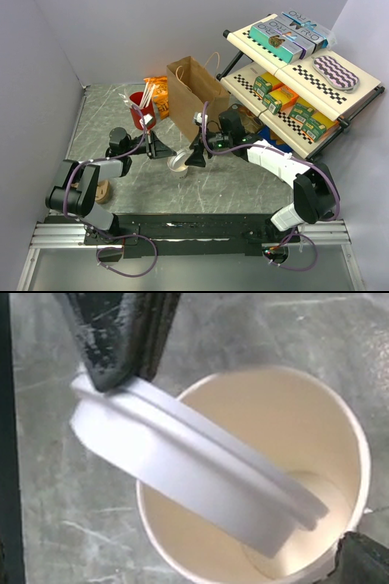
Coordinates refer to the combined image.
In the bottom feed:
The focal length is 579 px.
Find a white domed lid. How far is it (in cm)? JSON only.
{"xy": [195, 468], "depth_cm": 14.3}
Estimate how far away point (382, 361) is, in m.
0.323
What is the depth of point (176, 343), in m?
0.374
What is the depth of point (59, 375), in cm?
40.0
